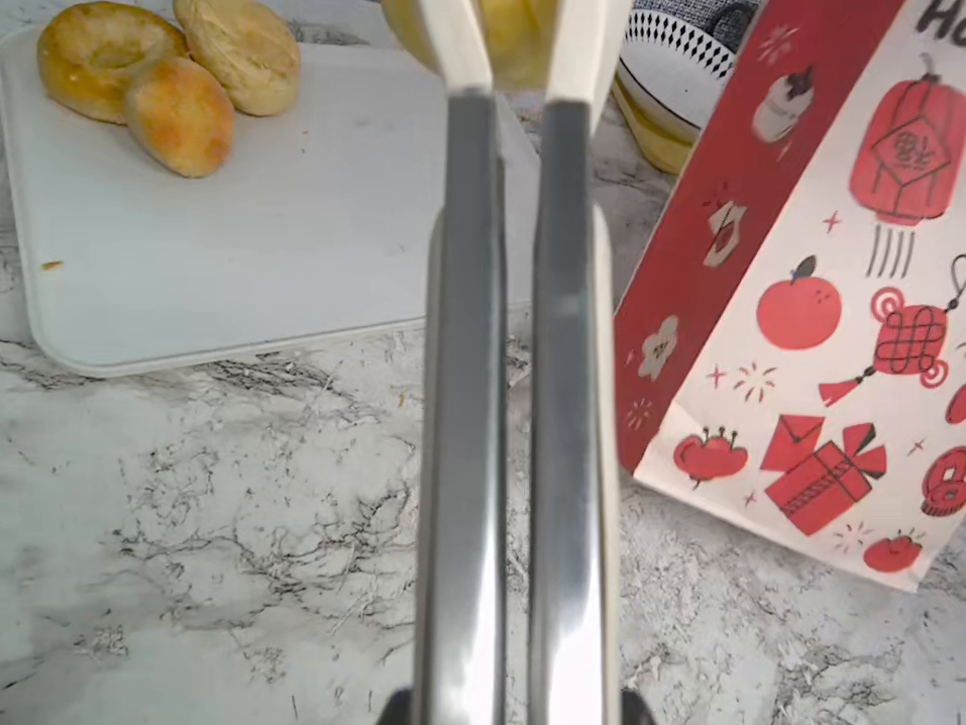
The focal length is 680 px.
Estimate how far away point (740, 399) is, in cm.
37.1
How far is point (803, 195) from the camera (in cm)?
33.9
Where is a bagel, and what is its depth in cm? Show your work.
Position in the image: (102, 42)
Edges: (61, 104), (143, 8)
Size in the image = √((143 - 61)² + (104 - 8)²) = 126 px
Physical size ≈ 8.2 cm
Depth = focal length · physical size / size in the image = 680 · 8.2 / 126 = 44.3 cm
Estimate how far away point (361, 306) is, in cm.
44.2
